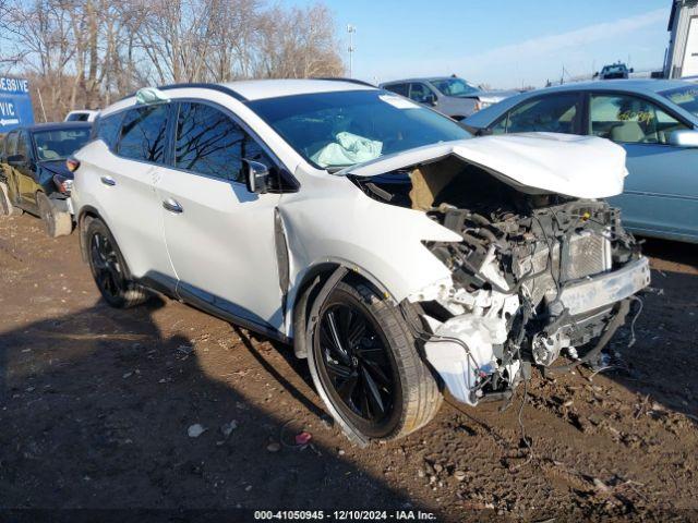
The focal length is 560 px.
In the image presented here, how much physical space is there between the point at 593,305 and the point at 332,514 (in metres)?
1.63

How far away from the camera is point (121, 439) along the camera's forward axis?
10.7 feet

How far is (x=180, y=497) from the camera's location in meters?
2.75

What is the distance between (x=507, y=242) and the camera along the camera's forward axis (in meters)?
2.60

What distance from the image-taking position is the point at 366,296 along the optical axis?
8.93 ft

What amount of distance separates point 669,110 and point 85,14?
2603cm

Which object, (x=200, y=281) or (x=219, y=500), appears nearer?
(x=219, y=500)

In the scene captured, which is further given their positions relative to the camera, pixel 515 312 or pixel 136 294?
pixel 136 294

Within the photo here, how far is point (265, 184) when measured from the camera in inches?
126

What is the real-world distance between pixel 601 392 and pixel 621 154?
4.62ft

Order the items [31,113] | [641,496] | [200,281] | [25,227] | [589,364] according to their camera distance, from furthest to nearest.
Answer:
[31,113], [25,227], [200,281], [589,364], [641,496]

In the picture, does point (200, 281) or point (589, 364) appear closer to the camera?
point (589, 364)

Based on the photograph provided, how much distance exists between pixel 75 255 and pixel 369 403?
5.92 metres

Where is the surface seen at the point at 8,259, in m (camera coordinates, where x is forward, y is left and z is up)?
(7.51, 4.54, 0.02)

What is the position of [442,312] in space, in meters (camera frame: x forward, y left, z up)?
(2.62, -0.43, -0.24)

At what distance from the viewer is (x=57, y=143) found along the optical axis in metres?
8.94

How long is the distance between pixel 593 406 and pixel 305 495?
172 cm

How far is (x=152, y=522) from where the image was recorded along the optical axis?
2605 millimetres

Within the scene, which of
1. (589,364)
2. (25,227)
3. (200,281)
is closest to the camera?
(589,364)

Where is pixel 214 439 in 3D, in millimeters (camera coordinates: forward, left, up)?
(3189, 761, -1008)

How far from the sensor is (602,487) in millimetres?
2621

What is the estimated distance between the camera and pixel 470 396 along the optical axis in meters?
2.53

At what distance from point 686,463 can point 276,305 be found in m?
2.28
